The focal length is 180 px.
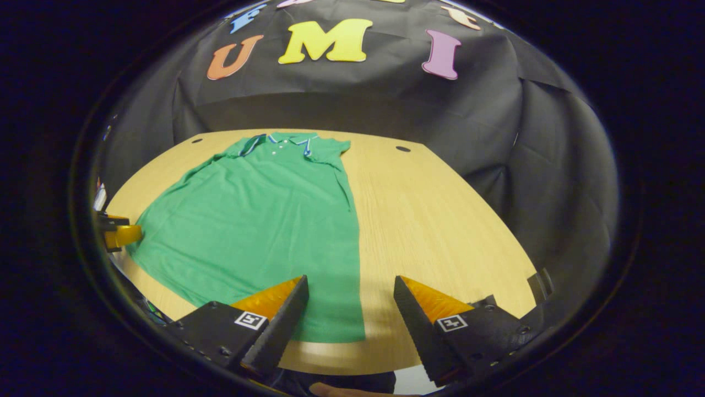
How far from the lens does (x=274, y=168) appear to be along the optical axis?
0.33 metres

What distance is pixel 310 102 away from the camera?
54.3 centimetres

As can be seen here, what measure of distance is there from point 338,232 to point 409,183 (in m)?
0.21

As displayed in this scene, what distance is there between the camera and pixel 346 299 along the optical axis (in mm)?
152

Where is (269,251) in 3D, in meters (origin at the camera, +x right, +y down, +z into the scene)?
(-0.100, 0.064, 0.184)

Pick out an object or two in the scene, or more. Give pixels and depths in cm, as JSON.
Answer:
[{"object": "green polo shirt", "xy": [259, 215], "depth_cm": 22.7}, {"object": "wooden table", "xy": [435, 220], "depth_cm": 27.2}]

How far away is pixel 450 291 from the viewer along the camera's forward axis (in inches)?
6.53

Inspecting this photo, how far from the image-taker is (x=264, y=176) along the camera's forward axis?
0.30 metres

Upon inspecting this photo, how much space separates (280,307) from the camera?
88mm

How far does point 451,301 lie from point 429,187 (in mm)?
308

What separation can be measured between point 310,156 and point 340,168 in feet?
0.28

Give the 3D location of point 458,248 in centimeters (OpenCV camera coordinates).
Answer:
(15.8, 7.8, 22.5)

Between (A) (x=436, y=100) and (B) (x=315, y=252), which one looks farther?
(A) (x=436, y=100)

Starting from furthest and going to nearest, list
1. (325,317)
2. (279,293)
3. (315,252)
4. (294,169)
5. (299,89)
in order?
(299,89) → (294,169) → (315,252) → (325,317) → (279,293)

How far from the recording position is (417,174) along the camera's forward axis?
0.40 meters

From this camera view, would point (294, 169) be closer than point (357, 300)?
No

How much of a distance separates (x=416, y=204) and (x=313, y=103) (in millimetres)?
557

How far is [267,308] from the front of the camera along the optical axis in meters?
0.08
